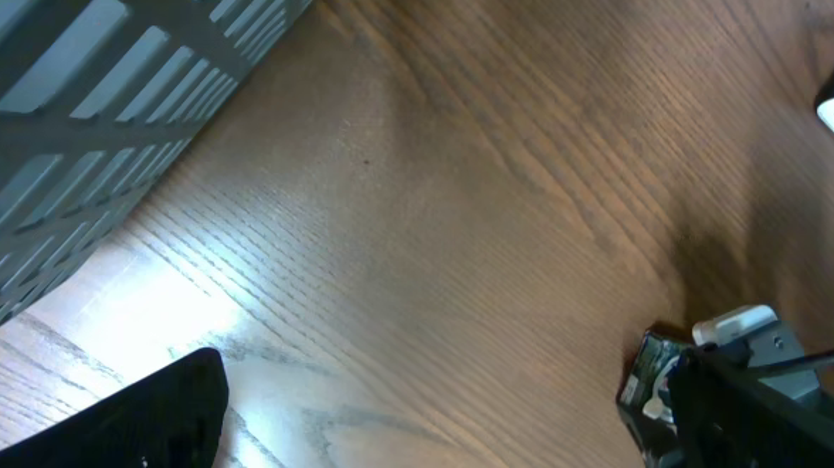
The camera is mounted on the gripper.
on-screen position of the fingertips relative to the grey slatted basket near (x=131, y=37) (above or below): below
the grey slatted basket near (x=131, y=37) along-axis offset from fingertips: 4.8 centimetres
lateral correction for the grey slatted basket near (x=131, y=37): left
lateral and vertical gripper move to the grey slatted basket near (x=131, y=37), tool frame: left by 7.6 centimetres, up by 6.2 centimetres
